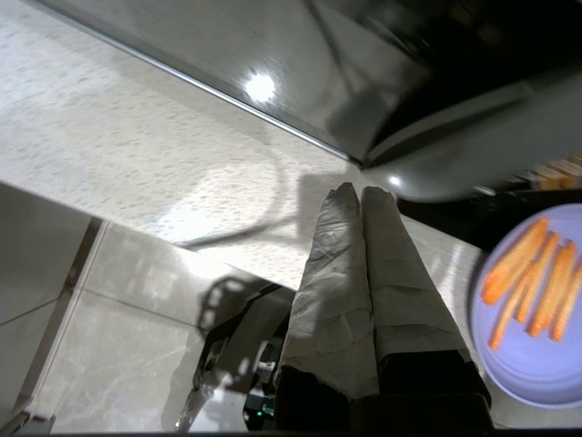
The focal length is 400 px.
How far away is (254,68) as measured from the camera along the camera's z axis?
0.350 meters

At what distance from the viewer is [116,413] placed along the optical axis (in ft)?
3.872

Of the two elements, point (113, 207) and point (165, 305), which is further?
point (165, 305)

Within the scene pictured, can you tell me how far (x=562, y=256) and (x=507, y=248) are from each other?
6.3cm

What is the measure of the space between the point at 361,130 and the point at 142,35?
0.663ft

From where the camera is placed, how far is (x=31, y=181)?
13.60 inches

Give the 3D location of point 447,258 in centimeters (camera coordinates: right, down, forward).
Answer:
(15.1, 3.9, 37.4)

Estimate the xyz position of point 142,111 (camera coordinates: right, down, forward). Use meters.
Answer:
(-0.125, -0.090, 0.347)

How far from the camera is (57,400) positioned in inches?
45.99

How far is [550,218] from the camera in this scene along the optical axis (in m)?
0.359

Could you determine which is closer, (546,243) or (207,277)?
(546,243)

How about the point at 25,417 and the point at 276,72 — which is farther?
the point at 25,417

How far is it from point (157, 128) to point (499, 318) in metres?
0.357

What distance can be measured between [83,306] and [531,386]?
115.0 cm

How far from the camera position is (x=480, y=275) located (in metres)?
0.352

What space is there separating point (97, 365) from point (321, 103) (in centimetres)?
113.5

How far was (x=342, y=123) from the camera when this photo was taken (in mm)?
354

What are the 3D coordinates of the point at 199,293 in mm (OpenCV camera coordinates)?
(-266, 220, 1181)

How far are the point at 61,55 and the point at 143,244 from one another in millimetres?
878

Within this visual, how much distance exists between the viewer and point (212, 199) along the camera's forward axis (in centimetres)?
35.2

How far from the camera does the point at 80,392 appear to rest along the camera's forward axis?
1.171 meters
